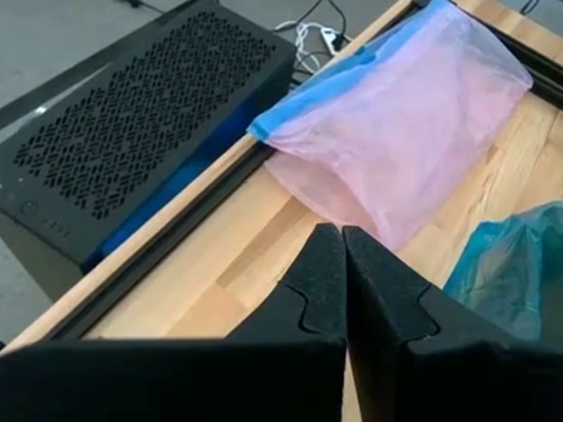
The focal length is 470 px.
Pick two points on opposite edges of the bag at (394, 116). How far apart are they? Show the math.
Physical span ≈ 22.4 cm
Opposite edges: (340, 62), (459, 180)
Span in pixels = sqrt((459 - 340)^2 + (180 - 62)^2) = 168 px
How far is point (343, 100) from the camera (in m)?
0.581
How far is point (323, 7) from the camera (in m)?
2.062
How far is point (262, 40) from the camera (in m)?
0.961
